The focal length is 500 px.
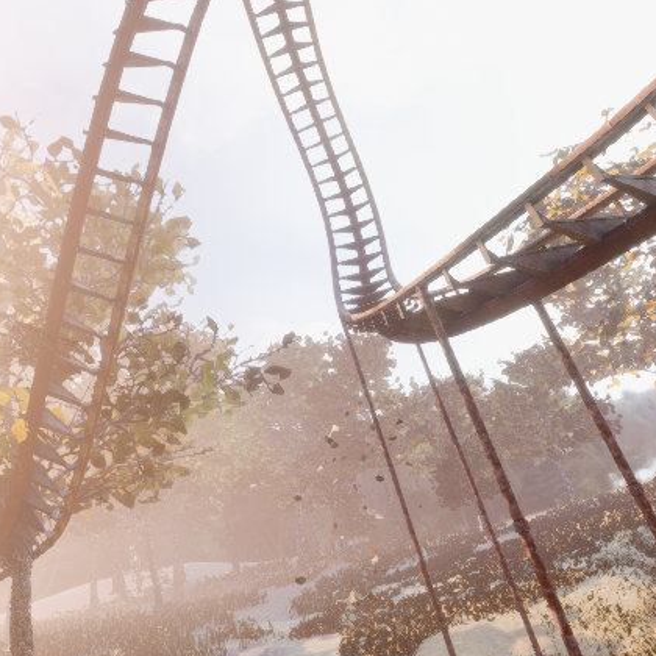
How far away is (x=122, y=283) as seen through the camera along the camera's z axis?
11.1 metres

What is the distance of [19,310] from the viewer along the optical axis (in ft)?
38.0

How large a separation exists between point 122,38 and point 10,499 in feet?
38.6

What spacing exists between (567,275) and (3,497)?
17.3m

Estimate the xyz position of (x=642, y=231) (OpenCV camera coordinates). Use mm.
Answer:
(4034, -1296, 6738)

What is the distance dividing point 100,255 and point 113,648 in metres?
38.1

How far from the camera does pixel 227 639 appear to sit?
36.9m

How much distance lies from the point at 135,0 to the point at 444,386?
249 feet

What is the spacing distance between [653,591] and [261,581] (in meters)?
59.5

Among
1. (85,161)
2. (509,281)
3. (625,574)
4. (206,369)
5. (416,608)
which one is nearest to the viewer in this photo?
(509,281)

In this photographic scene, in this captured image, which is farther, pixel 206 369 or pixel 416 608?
pixel 416 608

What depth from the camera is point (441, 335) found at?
349 inches

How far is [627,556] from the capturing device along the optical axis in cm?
3156

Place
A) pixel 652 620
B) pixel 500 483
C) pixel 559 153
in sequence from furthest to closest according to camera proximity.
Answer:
pixel 559 153, pixel 652 620, pixel 500 483

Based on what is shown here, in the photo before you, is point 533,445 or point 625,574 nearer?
point 625,574

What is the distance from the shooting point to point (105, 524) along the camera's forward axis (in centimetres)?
5102

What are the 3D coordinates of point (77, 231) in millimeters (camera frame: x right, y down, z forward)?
(-5611, -2170, 10520)

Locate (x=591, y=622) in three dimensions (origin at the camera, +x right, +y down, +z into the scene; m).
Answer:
(9.91, 11.03, 21.62)

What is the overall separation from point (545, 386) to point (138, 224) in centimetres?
6670

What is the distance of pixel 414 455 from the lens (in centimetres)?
7149

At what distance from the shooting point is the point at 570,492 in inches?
2636

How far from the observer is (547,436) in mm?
65133
